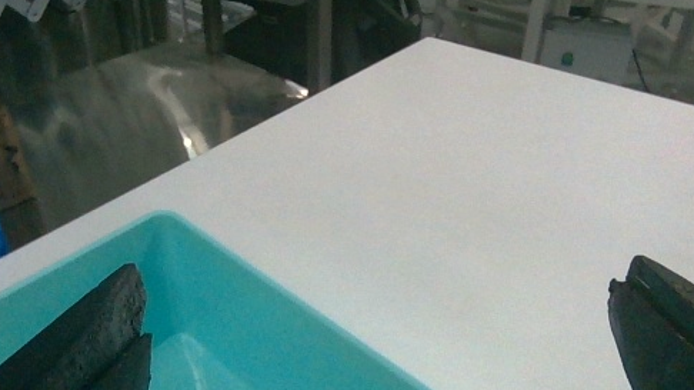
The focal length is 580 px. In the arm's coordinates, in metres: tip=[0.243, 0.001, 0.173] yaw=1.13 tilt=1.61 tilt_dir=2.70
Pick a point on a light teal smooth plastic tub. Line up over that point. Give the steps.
Light teal smooth plastic tub: at (222, 386)
Going straight down, the gripper lands: below the picture
Offset right in the picture: about -0.078 m
Offset up in the picture: about 0.168 m
Picture right, in the arm's axes = (cos(yaw), sin(yaw)) = (cos(1.13), sin(1.13)) = (0.427, 0.904)
Picture up, in the arm's axes = (-sin(yaw), cos(yaw)) = (-0.904, 0.427)
Move = offset right * picture right + offset up * picture up = -0.078 * (0.427, 0.904) + 0.168 * (-0.904, 0.427) = (-0.185, 0.001) m
Goal = tip + move = (0.243, 0.001) + (-0.185, 0.001) = (0.058, 0.002) m
Length of the move = sqrt((-0.185)^2 + 0.001^2) = 0.185 m
Lined up already (within 0.02 m)? 0.185 >= 0.02, so no
